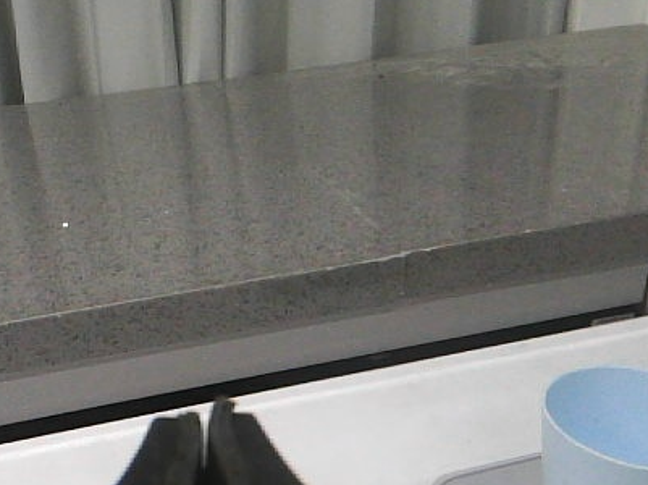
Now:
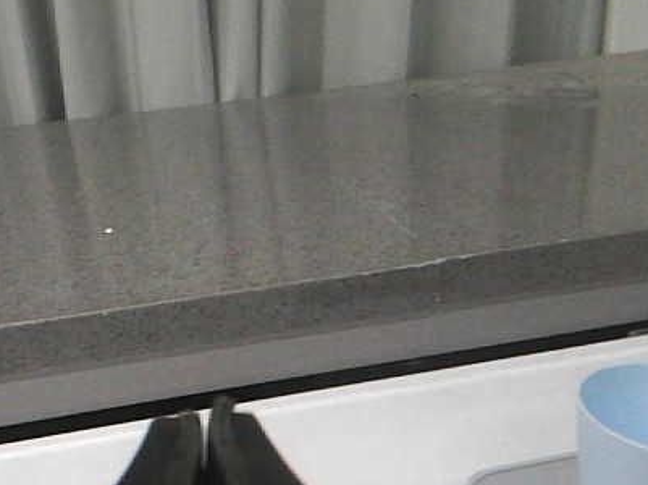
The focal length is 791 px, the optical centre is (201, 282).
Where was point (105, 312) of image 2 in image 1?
[58, 315]
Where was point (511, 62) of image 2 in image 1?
[477, 40]
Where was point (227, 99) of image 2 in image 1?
[190, 81]
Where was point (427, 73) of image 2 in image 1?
[393, 52]
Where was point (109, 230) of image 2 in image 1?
[65, 224]
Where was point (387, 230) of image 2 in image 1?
[349, 221]
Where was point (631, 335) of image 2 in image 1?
[594, 324]
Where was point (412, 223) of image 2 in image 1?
[376, 214]
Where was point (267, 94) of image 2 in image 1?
[231, 76]
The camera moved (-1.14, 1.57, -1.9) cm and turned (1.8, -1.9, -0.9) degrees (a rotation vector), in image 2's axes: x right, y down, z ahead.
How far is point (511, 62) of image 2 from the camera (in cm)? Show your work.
In image 1: (477, 40)
Lens distortion: small
Without the rotation = (477, 40) rotated by (-1.8, 1.9, 0.9) degrees = (508, 69)
Disparity in y = 69 - 62 = 7 px, too small to triangulate
Estimated depth: about 122.4 cm
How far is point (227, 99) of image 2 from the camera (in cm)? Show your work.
In image 1: (190, 81)
Lens distortion: small
Without the rotation = (190, 81) rotated by (-1.8, 1.9, 0.9) degrees = (219, 107)
Disparity in x = 219 - 227 = -8 px, too small to triangulate
Estimated depth: about 115.0 cm
